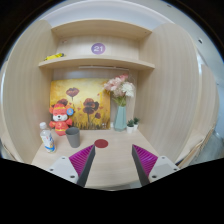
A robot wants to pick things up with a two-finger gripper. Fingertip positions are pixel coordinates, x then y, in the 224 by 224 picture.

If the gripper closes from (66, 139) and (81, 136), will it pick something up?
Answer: Yes

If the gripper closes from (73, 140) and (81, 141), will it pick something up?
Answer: No

